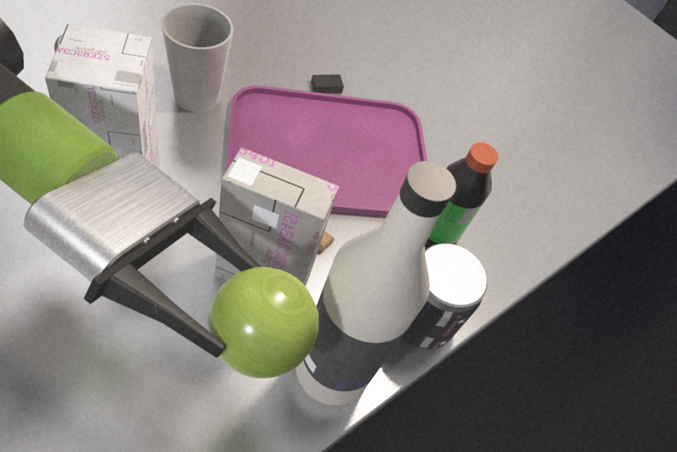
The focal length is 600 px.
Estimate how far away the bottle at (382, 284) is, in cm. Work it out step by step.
Actual size ≈ 7.4 cm
Endpoints: (331, 264), (426, 301)
Size in the image = √((426 - 331)² + (301 - 264)²) = 102 px
Depth = focal length · actual size / size in the image = 600 · 7.4 / 102 = 43.5 cm
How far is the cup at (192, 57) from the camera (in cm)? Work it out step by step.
Actual size ≈ 7.2 cm
Endpoints: (168, 62), (229, 51)
Size in the image = √((229 - 168)² + (62 - 51)²) = 62 px
Depth = focal length · actual size / size in the image = 600 · 7.2 / 62 = 69.7 cm
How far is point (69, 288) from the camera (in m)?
0.587
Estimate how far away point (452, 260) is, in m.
0.578
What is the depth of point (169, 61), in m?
0.693
